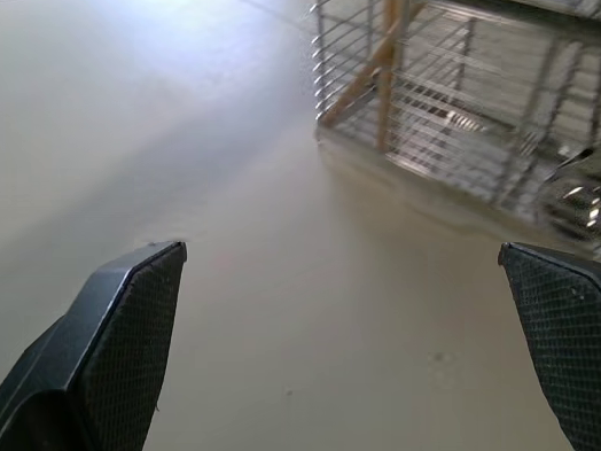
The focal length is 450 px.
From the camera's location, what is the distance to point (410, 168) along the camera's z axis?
1.079 feet

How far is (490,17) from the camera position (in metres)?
0.199

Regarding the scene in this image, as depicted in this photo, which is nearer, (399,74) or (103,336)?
(103,336)

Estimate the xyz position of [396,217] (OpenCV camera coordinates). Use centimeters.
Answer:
(6.3, -0.5, 30.4)

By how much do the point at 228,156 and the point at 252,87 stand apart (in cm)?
9.5

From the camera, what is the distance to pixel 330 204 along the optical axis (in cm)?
31.7

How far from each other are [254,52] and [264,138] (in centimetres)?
14.0

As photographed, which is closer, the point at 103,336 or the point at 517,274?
the point at 103,336

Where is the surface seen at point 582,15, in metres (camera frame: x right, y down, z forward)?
(0.108, -0.080, 0.177)

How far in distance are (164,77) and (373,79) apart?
0.231 m

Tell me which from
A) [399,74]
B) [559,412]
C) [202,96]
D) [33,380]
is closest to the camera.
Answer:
[33,380]

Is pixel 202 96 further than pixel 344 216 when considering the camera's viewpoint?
Yes

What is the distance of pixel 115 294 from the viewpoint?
0.069 m

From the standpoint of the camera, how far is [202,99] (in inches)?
16.05

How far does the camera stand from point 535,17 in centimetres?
18.8

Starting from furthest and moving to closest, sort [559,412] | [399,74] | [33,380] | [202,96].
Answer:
1. [202,96]
2. [399,74]
3. [559,412]
4. [33,380]

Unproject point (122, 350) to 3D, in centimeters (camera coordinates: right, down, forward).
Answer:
(-2.7, 1.9, 6.6)

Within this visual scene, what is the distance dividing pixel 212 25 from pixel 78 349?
511mm

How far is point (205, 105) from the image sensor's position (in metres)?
0.402

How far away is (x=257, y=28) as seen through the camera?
0.492 meters

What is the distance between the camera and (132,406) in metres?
0.069

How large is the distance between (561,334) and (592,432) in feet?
0.052

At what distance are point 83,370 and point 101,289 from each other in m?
0.017
